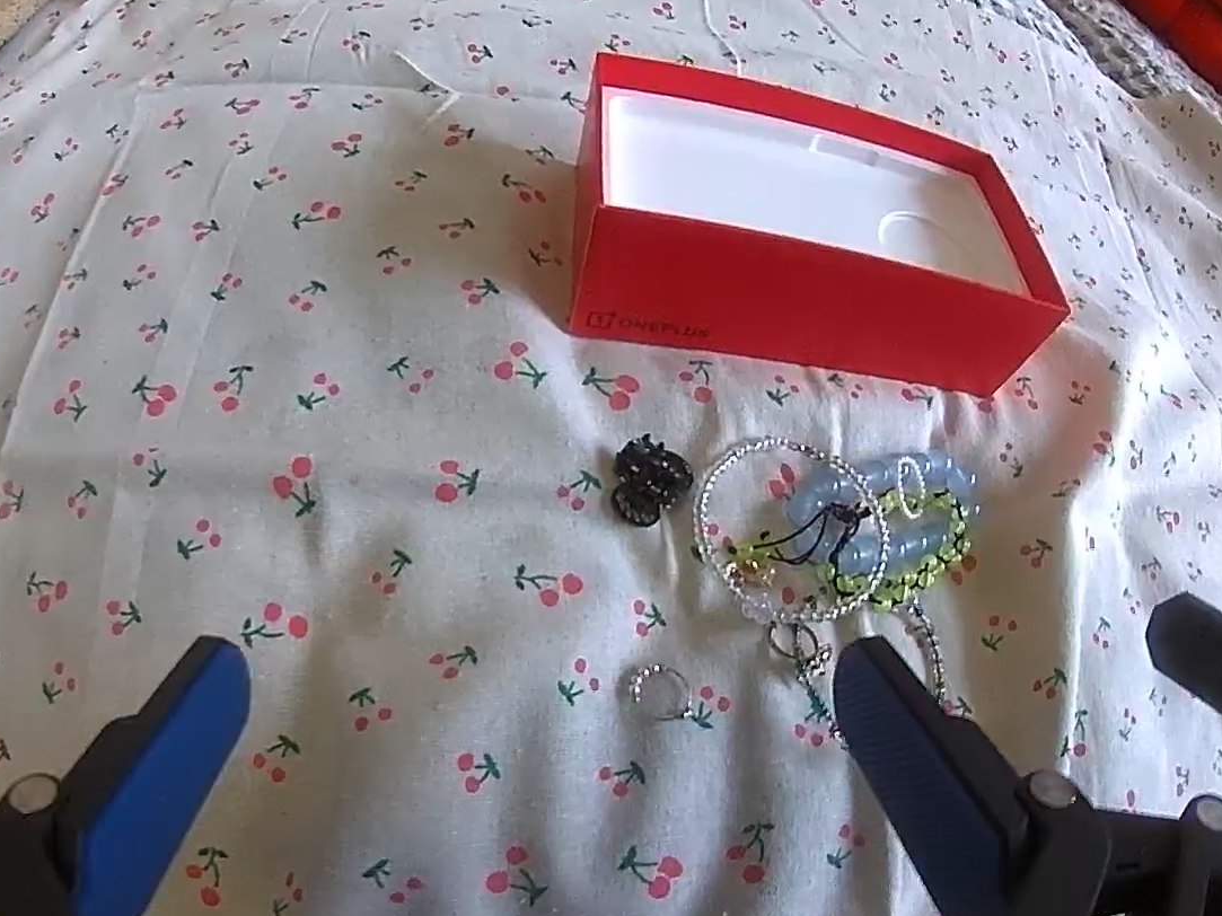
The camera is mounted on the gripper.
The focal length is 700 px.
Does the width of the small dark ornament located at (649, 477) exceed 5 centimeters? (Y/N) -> N.
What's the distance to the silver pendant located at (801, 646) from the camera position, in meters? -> Looks like 0.188 meters.
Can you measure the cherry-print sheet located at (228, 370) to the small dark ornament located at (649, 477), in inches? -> I get 5.4 inches.
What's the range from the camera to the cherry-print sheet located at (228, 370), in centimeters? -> It's 20.9 centimeters away.
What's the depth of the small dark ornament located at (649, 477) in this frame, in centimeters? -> Roughly 19.9 centimeters.
